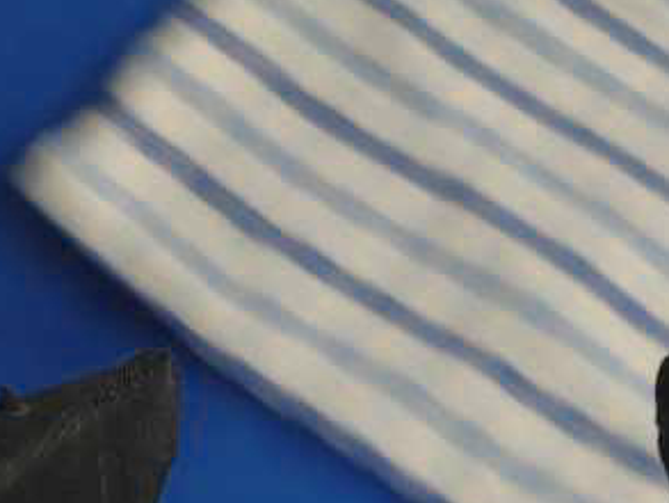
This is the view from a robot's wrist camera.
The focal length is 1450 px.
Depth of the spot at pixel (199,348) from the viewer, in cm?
~24 centimeters
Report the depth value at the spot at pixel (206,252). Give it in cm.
~25 centimeters
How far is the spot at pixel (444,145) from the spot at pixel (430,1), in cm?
~3 centimeters
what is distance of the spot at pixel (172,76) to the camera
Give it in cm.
~27 centimeters
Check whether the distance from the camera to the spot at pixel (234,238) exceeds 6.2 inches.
yes
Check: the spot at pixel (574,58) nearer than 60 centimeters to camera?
yes
